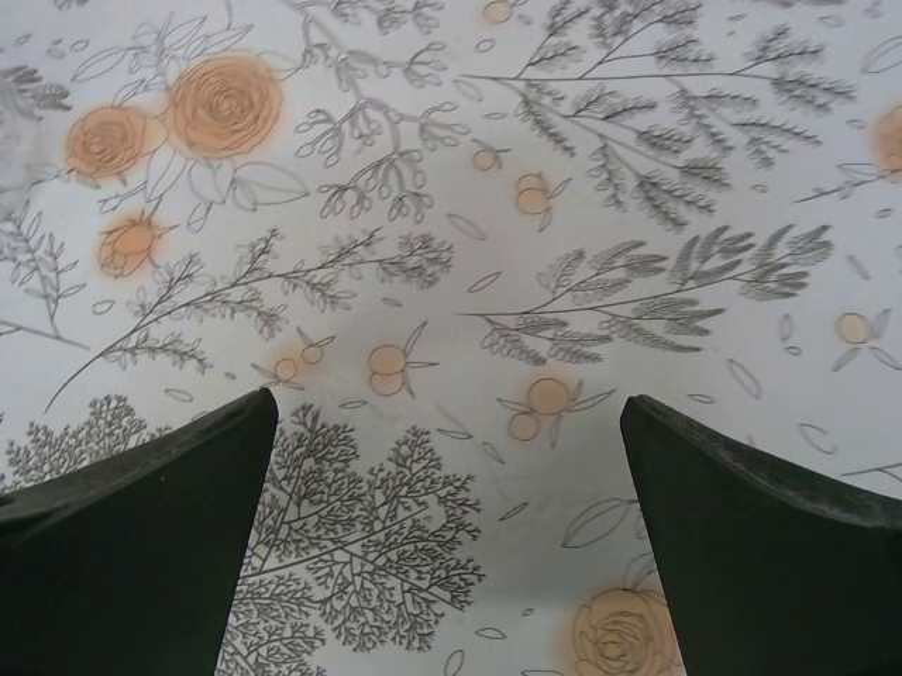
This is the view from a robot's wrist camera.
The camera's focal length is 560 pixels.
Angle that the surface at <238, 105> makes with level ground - 0 degrees
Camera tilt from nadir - 12 degrees
